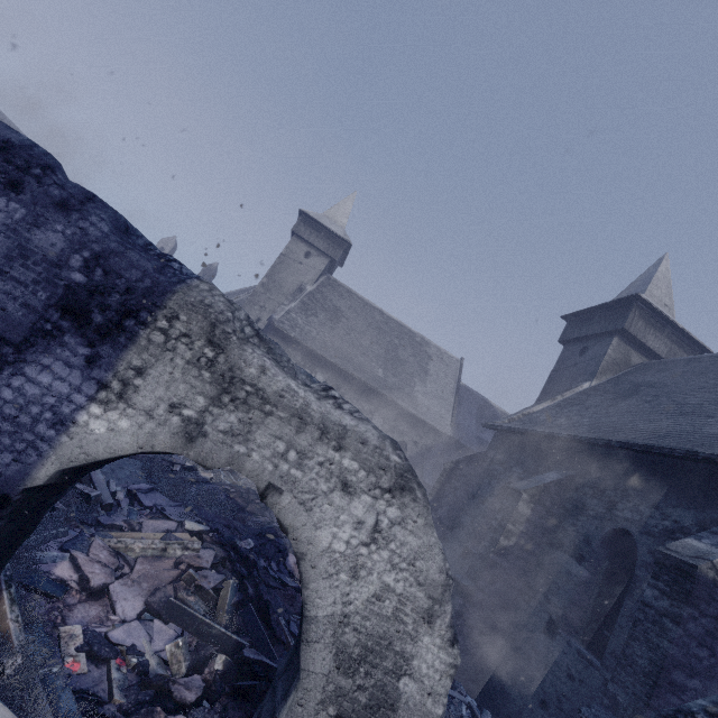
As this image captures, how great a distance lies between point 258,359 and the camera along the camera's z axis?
350cm

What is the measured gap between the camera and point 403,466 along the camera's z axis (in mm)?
3488

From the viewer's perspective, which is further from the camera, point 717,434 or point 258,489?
point 717,434

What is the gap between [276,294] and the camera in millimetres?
24547

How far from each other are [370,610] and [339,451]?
54.7 inches

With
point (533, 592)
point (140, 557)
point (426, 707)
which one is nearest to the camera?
point (426, 707)

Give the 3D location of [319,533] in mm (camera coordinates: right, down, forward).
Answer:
(-358, 1568, 3227)

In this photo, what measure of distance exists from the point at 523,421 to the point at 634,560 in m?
6.67

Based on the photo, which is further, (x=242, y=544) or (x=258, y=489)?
(x=242, y=544)

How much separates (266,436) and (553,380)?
17.9m

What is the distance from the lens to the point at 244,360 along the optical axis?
3.46 m

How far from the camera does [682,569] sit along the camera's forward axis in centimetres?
574

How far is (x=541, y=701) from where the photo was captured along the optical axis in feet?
24.7

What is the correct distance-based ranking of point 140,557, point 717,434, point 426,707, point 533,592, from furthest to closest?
point 533,592
point 717,434
point 140,557
point 426,707

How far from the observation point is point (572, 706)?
6.98m

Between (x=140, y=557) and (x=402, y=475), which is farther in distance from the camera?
(x=140, y=557)

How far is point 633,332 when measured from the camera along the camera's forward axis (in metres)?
15.5

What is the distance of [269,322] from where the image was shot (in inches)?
831

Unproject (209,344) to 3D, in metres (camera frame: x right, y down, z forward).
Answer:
(-1.44, -0.13, 3.45)

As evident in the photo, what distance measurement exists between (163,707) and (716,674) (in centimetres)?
779

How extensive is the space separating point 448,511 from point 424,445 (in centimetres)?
858

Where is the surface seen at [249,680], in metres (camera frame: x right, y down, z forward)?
(-1.46, 4.29, 4.79)

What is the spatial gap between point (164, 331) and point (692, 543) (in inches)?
345
